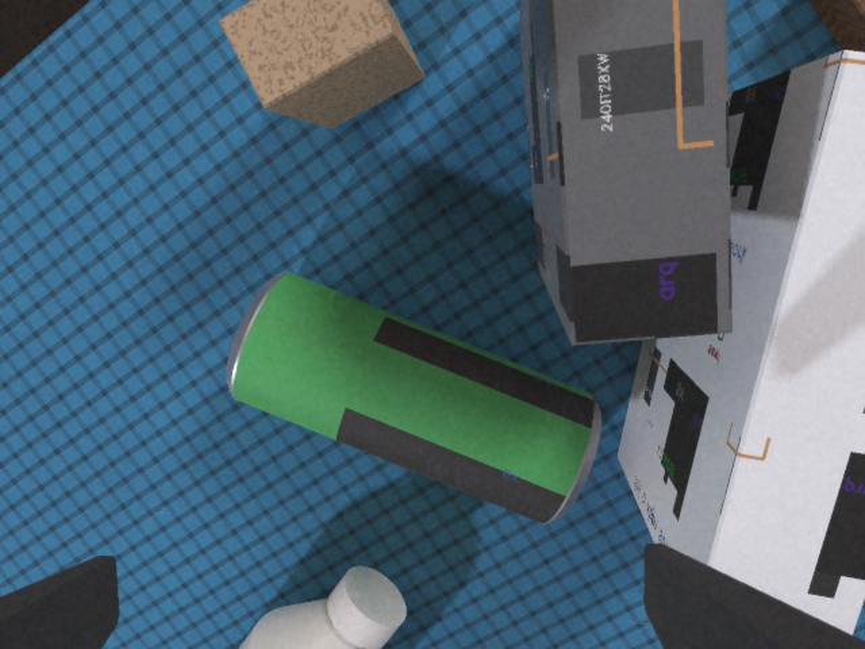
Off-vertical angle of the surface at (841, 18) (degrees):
0
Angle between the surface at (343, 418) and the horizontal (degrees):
20
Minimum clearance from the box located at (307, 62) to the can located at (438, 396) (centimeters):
6
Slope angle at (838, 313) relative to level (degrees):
0
